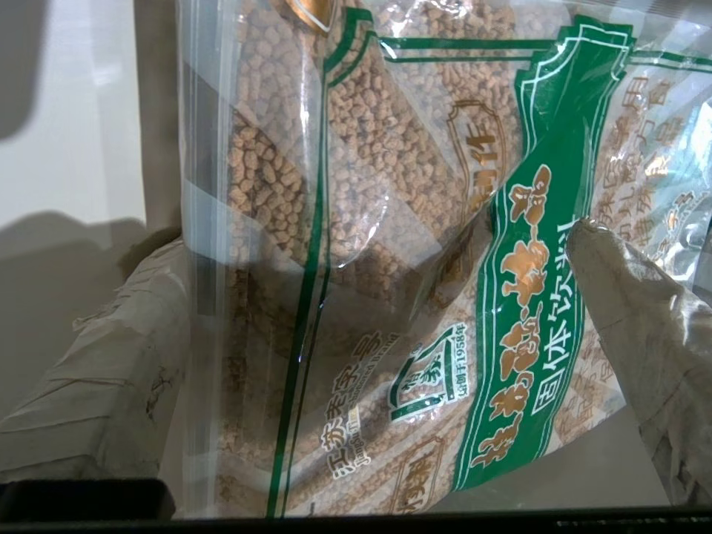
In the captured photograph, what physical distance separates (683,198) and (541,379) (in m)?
0.11

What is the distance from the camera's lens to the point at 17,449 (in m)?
0.07

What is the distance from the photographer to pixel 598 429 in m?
0.28

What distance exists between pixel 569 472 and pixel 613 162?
16.9 cm

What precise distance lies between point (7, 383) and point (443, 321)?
11.3cm

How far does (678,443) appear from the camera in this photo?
8.2 cm

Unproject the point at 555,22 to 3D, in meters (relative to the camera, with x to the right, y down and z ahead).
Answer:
(0.051, -0.063, 0.123)

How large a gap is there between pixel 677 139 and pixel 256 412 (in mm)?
193

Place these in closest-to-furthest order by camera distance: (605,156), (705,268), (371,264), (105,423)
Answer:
(105,423) → (371,264) → (605,156) → (705,268)

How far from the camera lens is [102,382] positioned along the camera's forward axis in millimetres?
74

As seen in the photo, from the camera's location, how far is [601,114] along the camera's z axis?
0.16m

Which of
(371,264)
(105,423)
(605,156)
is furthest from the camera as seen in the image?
(605,156)

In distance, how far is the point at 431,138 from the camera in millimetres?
115

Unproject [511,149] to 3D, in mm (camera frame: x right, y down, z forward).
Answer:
(43, -33, 134)

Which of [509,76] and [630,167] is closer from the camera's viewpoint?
[509,76]

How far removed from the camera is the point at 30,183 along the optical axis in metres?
0.10

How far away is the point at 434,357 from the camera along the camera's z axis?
145 mm

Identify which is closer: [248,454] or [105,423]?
[105,423]

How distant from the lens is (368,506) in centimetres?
16.1

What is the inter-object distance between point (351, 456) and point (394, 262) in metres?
0.06

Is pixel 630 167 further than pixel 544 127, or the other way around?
pixel 630 167

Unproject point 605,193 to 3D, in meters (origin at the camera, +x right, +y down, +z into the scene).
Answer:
(0.095, -0.028, 0.184)

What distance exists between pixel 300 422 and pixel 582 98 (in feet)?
0.41
